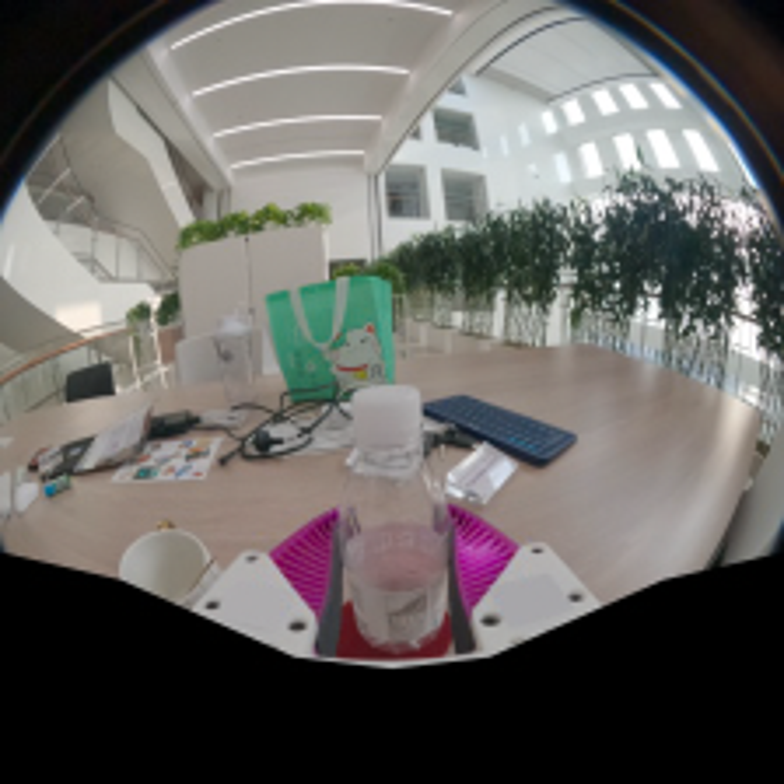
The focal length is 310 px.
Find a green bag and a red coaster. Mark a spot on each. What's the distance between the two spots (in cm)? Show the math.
Green bag: at (337, 330), depth ≈ 60.2 cm
Red coaster: at (351, 642), depth ≈ 14.3 cm
Gap in the image plane ≈ 29.5 cm
Depth gap = 60.2 − 14.3 = 45.9 cm
Straight-line distance = √(gap in the image plane² + depth gap²) = √(29.5² + 45.9²) = 54.6 cm
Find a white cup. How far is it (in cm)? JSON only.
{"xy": [169, 565], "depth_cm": 14.9}
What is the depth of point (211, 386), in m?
0.848
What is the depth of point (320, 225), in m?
2.583
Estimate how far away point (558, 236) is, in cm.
217.6
